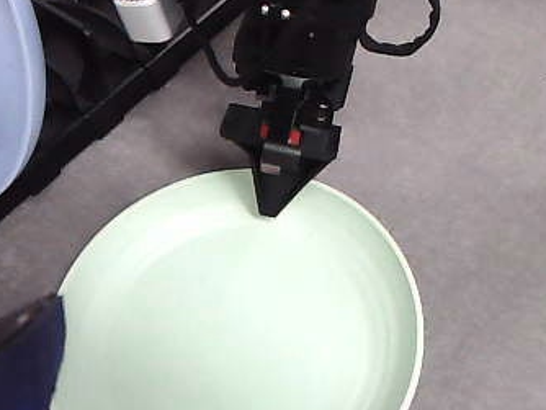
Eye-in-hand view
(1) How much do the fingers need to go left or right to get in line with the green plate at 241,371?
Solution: 4.1 cm to the left
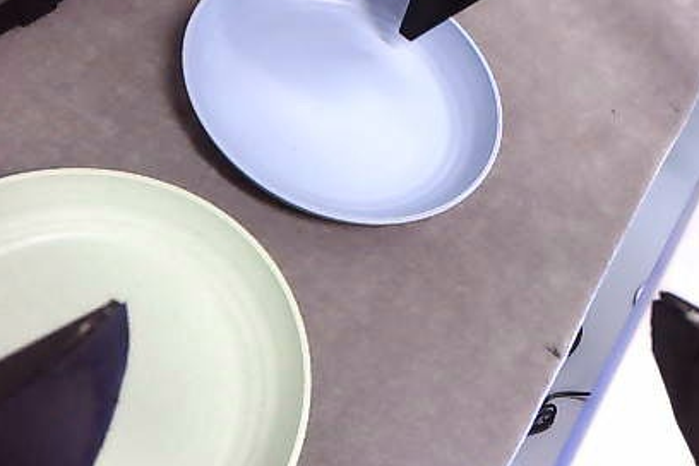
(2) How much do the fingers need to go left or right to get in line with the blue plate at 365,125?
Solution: 1.6 cm to the left
